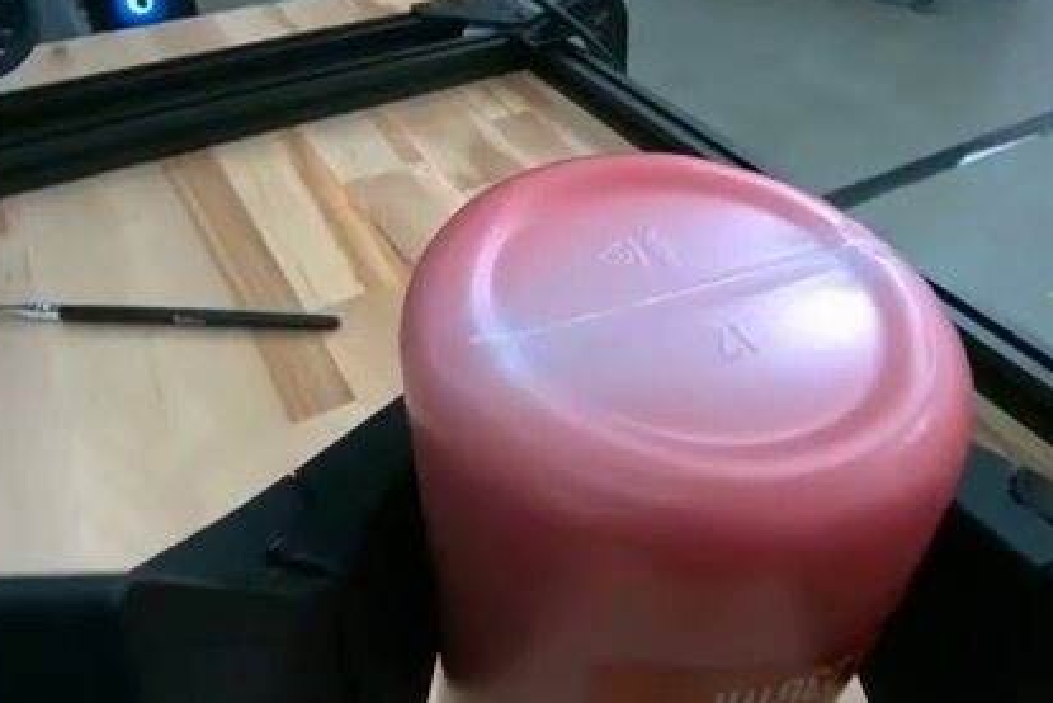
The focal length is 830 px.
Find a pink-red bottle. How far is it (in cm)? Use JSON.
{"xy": [686, 374], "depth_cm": 6.4}
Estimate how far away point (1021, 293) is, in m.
1.654
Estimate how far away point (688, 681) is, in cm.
6.3
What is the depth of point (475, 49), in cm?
47.0
